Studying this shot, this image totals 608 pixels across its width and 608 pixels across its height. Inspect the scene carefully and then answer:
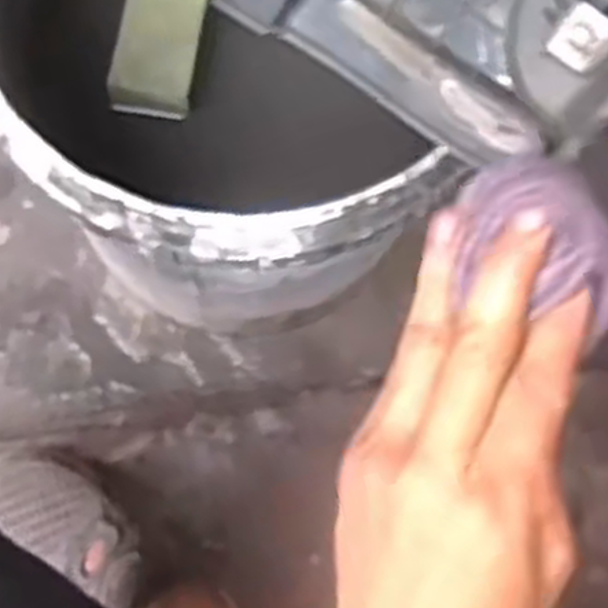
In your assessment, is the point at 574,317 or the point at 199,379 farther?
the point at 199,379

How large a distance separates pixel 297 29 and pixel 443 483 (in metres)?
0.168

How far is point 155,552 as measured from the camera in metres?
0.715

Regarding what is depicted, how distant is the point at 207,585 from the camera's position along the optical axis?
2.323 feet

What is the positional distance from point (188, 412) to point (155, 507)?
0.074m

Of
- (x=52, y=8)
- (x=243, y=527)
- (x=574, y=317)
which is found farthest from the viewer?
(x=243, y=527)

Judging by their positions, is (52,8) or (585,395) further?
(585,395)

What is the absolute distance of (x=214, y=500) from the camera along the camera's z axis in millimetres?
798

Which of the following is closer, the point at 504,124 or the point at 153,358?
the point at 504,124

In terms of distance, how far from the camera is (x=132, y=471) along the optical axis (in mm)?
803

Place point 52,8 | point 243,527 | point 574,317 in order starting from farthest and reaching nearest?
1. point 243,527
2. point 52,8
3. point 574,317

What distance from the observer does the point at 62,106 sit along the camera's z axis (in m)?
0.680

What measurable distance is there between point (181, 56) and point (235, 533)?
1.119 ft

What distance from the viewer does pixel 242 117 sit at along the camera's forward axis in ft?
2.311

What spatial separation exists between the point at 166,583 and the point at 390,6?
436 millimetres

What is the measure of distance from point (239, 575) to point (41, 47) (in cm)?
38.4

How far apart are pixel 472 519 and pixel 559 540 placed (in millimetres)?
45

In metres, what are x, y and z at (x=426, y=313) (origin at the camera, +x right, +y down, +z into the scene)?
(0.044, 0.003, 0.405)

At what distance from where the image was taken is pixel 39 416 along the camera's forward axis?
83.7 cm

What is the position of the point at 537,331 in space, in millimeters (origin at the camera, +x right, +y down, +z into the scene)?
(78, 9, 378)

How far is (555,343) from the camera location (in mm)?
378

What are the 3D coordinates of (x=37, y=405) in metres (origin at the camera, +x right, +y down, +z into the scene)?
(-0.204, 0.077, 0.840)

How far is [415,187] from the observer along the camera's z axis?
0.531 metres
